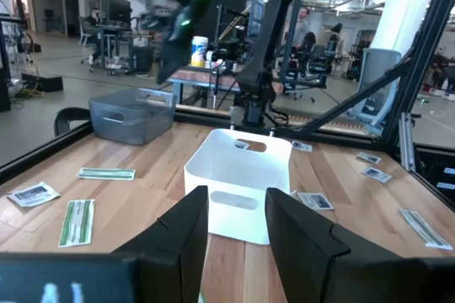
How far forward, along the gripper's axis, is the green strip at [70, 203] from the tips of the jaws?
approx. 0.24 m
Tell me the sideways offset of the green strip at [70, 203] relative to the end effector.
0.22 m left
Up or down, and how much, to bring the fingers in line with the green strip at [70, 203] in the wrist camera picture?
0.14 m down
